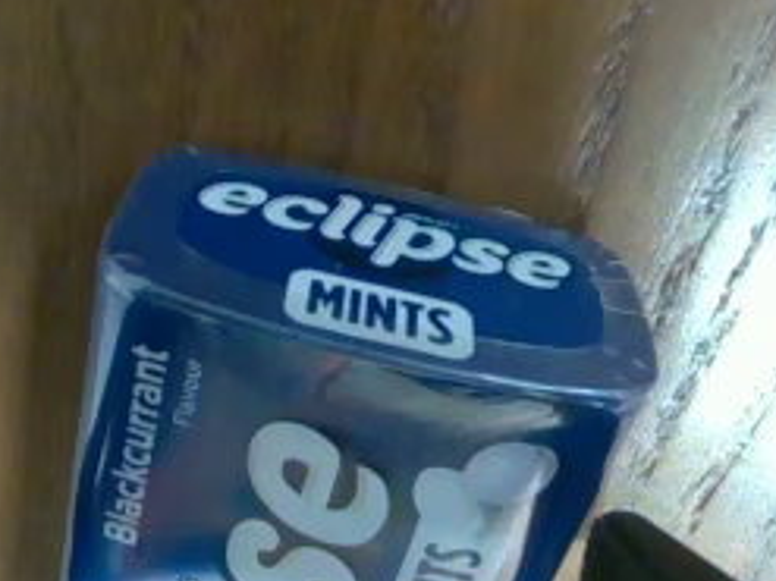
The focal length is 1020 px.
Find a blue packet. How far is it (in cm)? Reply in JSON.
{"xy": [372, 356], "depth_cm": 6.7}
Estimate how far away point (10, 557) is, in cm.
11.8
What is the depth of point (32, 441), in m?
0.11
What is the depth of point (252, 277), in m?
0.07
